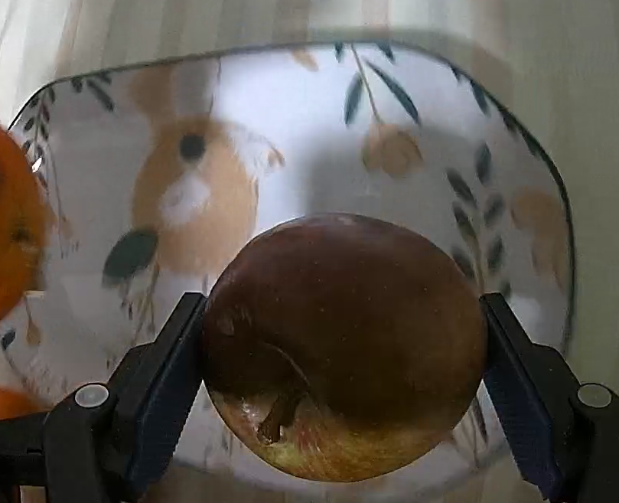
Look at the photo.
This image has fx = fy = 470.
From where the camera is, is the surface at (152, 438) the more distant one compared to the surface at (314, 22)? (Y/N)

N

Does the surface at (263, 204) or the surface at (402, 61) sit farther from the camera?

surface at (263, 204)

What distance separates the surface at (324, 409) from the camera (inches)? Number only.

3.3

